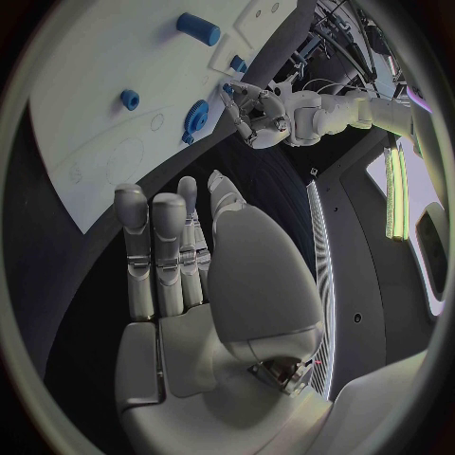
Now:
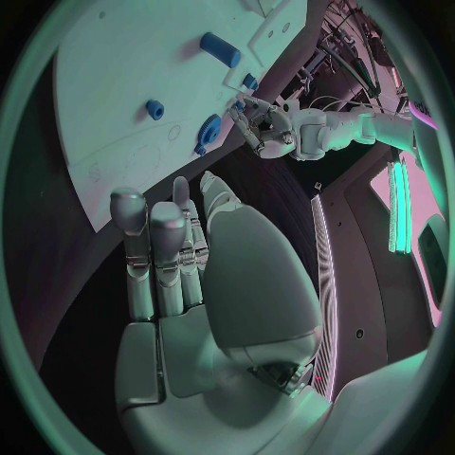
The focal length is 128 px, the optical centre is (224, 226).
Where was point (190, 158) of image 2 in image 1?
[177, 148]
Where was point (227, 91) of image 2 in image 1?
[213, 75]
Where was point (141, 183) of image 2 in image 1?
[126, 178]
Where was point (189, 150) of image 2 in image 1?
[175, 139]
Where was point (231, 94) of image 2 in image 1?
[218, 77]
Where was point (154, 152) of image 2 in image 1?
[137, 144]
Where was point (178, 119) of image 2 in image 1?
[160, 108]
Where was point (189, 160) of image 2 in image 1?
[176, 150]
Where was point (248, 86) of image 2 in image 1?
[236, 69]
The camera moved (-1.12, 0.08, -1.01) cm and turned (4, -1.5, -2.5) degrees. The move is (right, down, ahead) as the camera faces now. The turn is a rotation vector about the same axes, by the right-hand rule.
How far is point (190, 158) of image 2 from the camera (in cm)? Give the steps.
Match in image 1: (177, 148)
Lens distortion: too large to triangulate
Depth ≈ 27.0 cm
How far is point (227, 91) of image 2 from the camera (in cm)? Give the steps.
Match in image 1: (213, 75)
Lens distortion: too large to triangulate
Depth ≈ 18.3 cm
